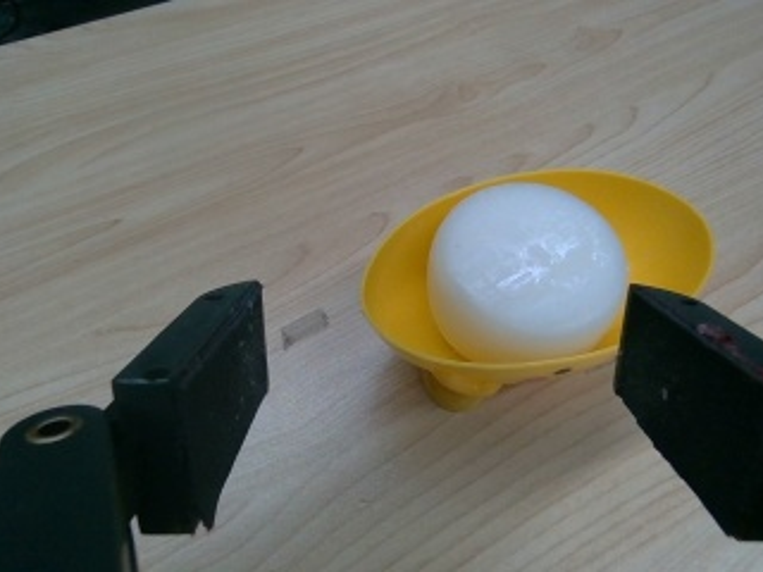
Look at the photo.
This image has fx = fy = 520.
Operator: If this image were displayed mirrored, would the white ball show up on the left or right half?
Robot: left
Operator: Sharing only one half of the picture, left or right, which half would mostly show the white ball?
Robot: right
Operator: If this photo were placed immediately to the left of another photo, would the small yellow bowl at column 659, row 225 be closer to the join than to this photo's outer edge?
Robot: yes
